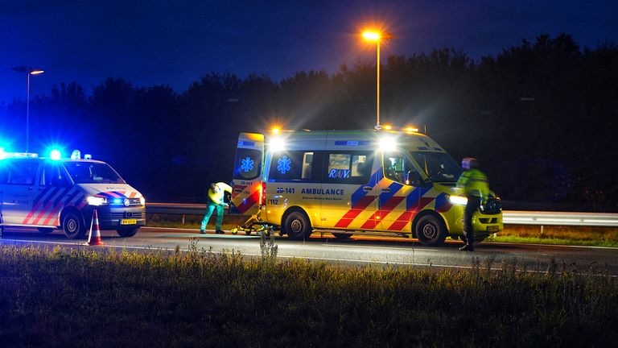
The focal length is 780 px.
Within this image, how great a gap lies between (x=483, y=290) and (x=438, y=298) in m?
0.61

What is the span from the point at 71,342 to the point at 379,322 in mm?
2838

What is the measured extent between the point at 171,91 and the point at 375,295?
71.0 meters

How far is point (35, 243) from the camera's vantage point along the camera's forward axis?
56.2 feet

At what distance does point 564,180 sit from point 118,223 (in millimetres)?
31461

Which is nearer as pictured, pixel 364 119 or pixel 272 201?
pixel 272 201

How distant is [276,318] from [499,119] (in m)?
44.6

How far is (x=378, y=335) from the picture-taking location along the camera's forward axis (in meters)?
7.05

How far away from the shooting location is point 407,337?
694cm

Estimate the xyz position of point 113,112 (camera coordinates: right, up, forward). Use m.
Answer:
(-19.33, 6.10, 77.50)

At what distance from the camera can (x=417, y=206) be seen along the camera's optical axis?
1667cm

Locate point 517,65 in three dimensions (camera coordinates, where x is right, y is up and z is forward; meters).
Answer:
(14.27, 7.43, 53.69)

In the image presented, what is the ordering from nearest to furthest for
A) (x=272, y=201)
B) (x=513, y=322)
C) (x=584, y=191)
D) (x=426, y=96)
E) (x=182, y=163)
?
(x=513, y=322)
(x=272, y=201)
(x=584, y=191)
(x=426, y=96)
(x=182, y=163)

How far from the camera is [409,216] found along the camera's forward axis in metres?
16.8

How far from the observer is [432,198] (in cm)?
1650

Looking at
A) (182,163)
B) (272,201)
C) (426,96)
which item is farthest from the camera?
(182,163)

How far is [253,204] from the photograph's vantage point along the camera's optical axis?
757 inches

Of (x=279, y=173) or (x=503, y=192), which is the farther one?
(x=503, y=192)

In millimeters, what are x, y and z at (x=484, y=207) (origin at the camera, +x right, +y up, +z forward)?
(3627, -689, 16141)

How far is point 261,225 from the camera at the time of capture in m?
19.2

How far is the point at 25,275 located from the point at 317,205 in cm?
868

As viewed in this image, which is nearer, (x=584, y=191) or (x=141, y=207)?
(x=141, y=207)

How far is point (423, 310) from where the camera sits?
25.8 feet
